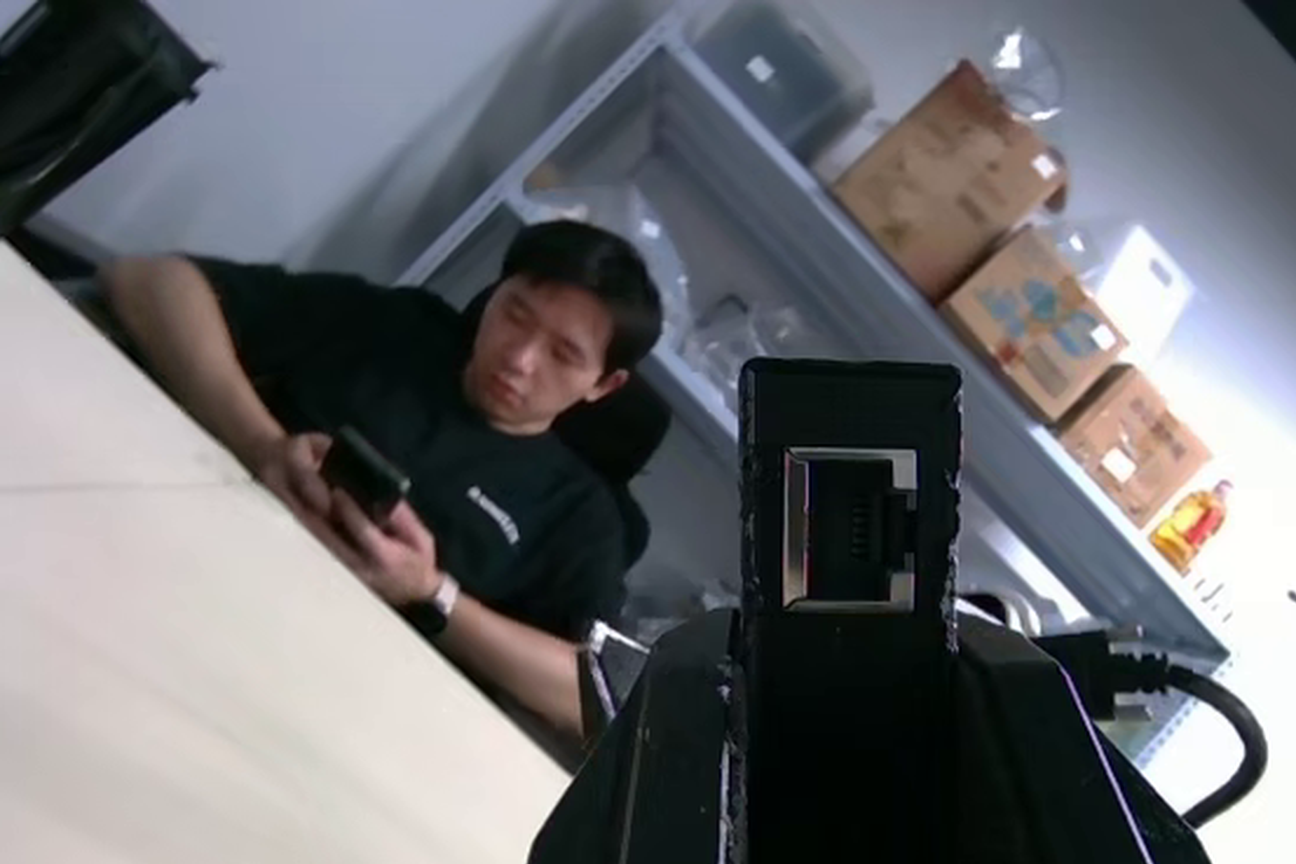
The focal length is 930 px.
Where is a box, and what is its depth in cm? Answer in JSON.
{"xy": [849, 701], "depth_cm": 8.4}
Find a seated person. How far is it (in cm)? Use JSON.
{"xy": [483, 446], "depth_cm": 110.6}
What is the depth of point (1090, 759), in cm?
6.9
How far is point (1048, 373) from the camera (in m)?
1.539
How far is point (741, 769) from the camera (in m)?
0.081
